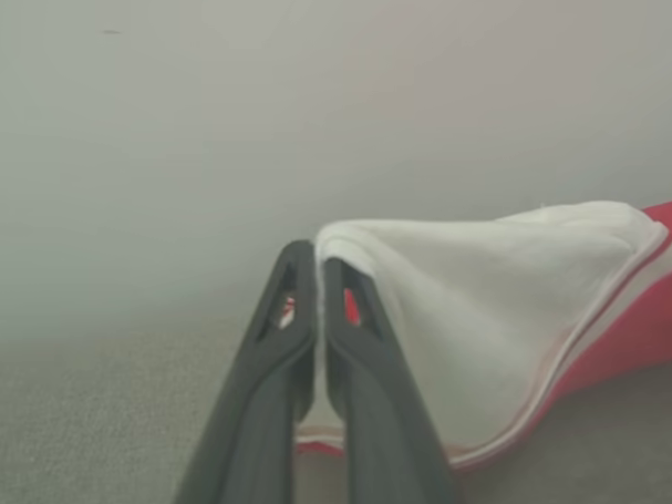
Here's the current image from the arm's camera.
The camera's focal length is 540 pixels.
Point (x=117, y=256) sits 52.3cm from the camera.
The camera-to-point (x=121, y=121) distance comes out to 45.4cm.
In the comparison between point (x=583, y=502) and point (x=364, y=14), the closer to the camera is point (x=583, y=502).
